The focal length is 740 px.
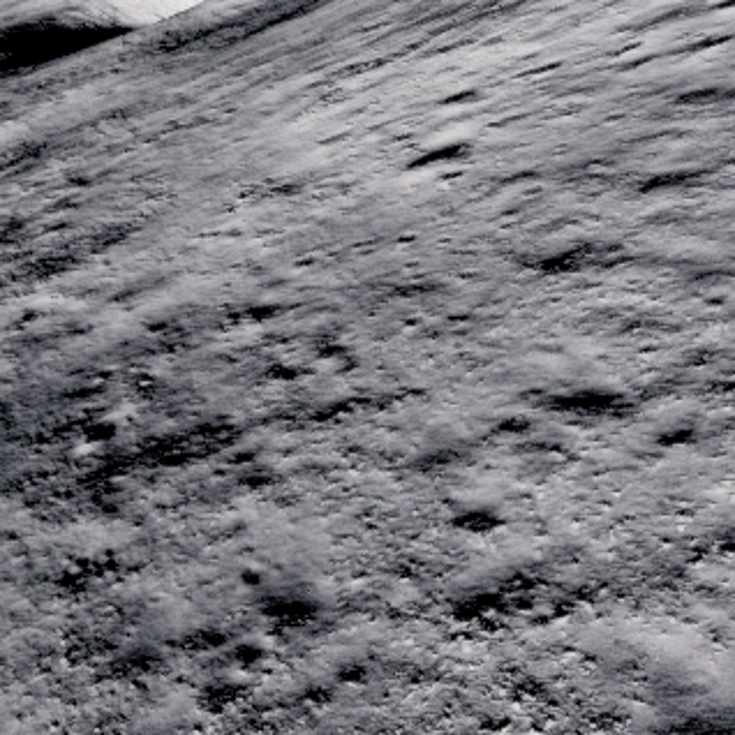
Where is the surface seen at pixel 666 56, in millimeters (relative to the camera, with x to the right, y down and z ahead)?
(6062, -6329, 14641)

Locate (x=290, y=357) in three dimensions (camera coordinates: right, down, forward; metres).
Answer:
(-1.30, -0.21, 12.45)

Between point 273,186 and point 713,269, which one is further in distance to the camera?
point 273,186

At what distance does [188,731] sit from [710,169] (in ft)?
34.0

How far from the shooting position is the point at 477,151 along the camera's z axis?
15437 mm

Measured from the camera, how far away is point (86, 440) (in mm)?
13033

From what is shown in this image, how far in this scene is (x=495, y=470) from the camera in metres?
8.60

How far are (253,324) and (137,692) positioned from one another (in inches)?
280

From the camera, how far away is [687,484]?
740 centimetres

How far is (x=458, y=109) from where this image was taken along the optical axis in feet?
58.0

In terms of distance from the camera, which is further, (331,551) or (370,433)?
(370,433)

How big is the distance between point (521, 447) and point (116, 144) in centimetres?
2904

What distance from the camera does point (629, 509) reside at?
7.46 metres

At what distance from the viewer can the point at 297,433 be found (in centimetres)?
1075

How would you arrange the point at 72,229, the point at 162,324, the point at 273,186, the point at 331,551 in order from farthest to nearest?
1. the point at 72,229
2. the point at 273,186
3. the point at 162,324
4. the point at 331,551

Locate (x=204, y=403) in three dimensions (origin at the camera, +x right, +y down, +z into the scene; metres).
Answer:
(-2.72, 0.56, 12.43)

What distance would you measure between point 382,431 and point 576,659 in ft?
13.6

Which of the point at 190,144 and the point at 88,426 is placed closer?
the point at 88,426

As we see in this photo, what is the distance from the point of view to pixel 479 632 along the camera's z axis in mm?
7165

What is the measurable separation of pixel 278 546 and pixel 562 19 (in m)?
16.2

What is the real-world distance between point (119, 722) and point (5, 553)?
440 centimetres

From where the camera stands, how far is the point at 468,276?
1202 cm

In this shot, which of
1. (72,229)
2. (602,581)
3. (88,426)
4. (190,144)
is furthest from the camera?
(190,144)
